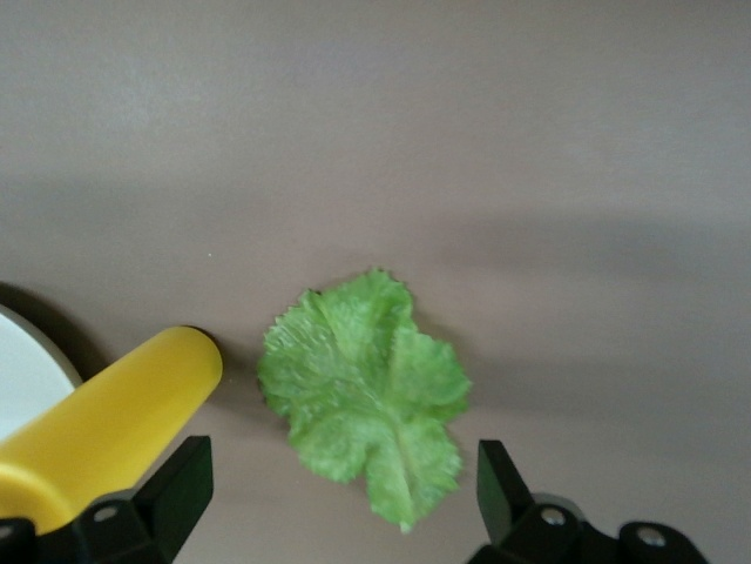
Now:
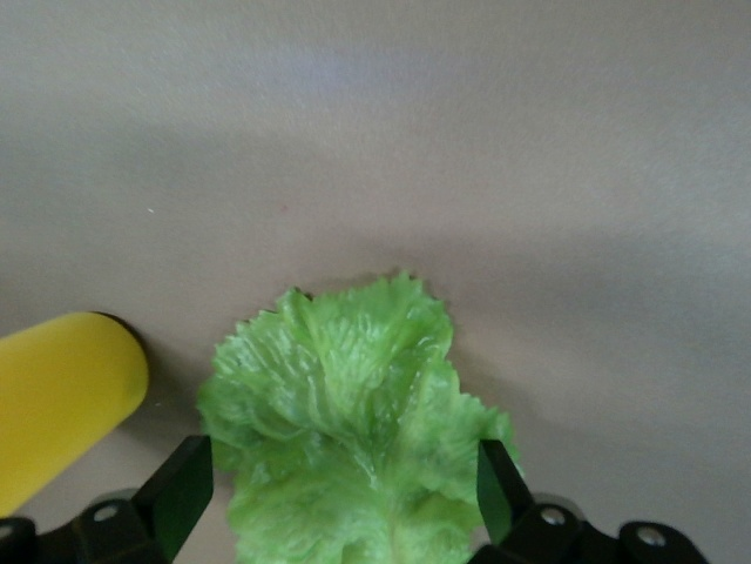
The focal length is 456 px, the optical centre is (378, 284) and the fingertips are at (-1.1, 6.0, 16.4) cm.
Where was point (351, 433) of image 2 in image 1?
[358, 375]
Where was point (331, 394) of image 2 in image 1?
[342, 351]
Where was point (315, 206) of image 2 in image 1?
[313, 235]
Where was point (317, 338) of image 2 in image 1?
[328, 317]
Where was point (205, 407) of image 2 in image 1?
[263, 374]
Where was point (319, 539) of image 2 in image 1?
[350, 443]
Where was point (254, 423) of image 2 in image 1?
[296, 380]
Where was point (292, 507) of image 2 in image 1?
[329, 428]
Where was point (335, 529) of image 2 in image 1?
[358, 435]
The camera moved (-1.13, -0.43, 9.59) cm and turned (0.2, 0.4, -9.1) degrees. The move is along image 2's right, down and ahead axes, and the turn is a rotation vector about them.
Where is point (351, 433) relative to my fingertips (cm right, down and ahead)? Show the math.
In image 1: (358, 375)
Lens distortion: small
Corrected for the turn = (358, 375) rotated by (-0.2, -0.4, 9.1) degrees = (341, 372)
Shift in y = 372 - 433 = -61 px
Pixels from centre = 372 - 284 = 88 px
Depth = (focal length * move down - pixels from centre * move ahead) / shift = (456 * (-0.43) - 88 * 9.59) / (-61) = (-196.08 - 843.92) / (-61) = -1040 / (-61) = 17.0 cm
Right of the camera = (x - centre x) * depth / focal length = (351 - 378) * 17.0 / 456 = -1.0 cm
Down from the camera = (y - centre y) * depth / focal length = (433 - 284) * 17.0 / 456 = 5.6 cm
From the fingertips = (right, down, depth) - fingertips = (-1.0, 5.6, 17.0) - (-1.1, 6.0, 16.4) = (0.1, -0.4, 0.6) cm
Would the fingertips close on that exact spot? maybe
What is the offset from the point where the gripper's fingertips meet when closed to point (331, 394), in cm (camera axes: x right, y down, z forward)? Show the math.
In image 1: (342, 351)
Lens distortion: small
Corrected for the turn = (342, 351) rotated by (-0.2, -0.4, 9.1) degrees = (329, 346)
Shift in y = 346 - 394 = -48 px
Pixels from centre = 346 - 284 = 62 px
Depth = (focal length * move down - pixels from centre * move ahead) / shift = (456 * (-0.43) - 62 * 9.59) / (-48) = (-196.08 - 594.58) / (-48) = -790.66 / (-48) = 16.5 cm
Right of the camera = (x - centre x) * depth / focal length = (331 - 378) * 16.5 / 456 = -1.7 cm
Down from the camera = (y - centre y) * depth / focal length = (394 - 284) * 16.5 / 456 = 4.0 cm
From the fingertips = (right, down, depth) - fingertips = (-1.7, 4.0, 16.5) - (-1.1, 6.0, 16.4) = (-0.6, -2.0, 0.1) cm
Would the fingertips close on that exact spot? no
